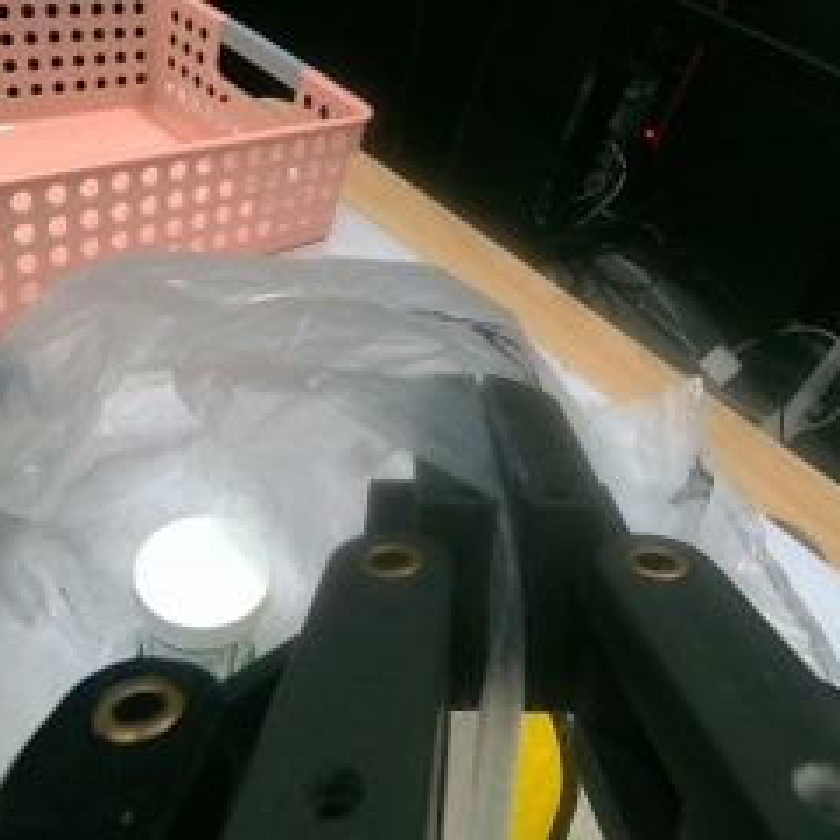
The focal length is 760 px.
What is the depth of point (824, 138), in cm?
152.2
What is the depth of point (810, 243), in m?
1.58
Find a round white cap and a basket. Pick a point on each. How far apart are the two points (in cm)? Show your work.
Round white cap: pixel (201, 561), depth ≈ 22.5 cm
Basket: pixel (36, 131), depth ≈ 48.3 cm
Offset across the image ≈ 29.0 cm
Depth offset = 48.3 − 22.5 = 25.8 cm
Straight-line distance = √(offset across the image² + depth offset²) = √(29.0² + 25.8²) = 38.8 cm
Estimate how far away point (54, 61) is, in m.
0.48
